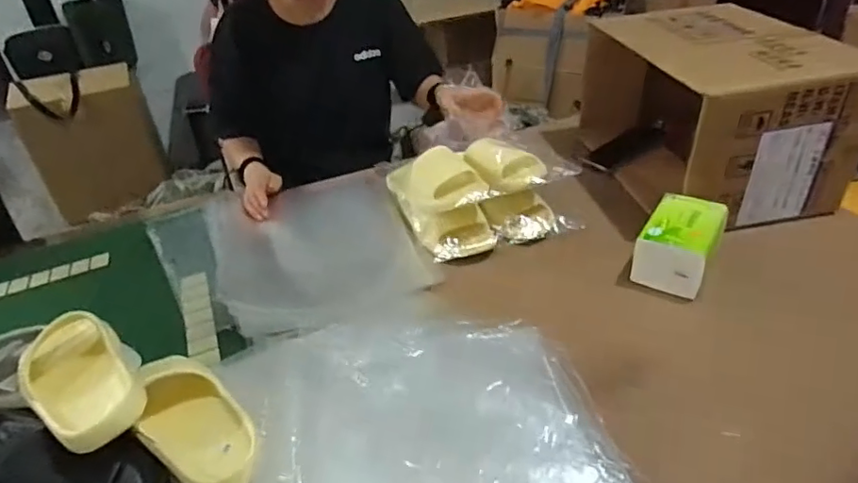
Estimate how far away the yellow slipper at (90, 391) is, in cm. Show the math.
Opposite edges: (39, 332), (131, 427)
True size across the view ≈ 14.7 cm
Size in pixels = √((131 - 39)² + (427 - 332)²) = 132 px
Focal length ≈ 560 px
Distance from the camera = focal length × true size / size in pixels = 560 × 14.7 / 132 = 62.4 cm
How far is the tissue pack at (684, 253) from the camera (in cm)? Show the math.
Opposite edges: (696, 197), (658, 290)
True size across the view ≈ 14.3 cm
Size in pixels = √((696 - 658)² + (290 - 197)²) = 100 px
Distance from the camera = focal length × true size / size in pixels = 560 × 14.3 / 100 = 80.1 cm
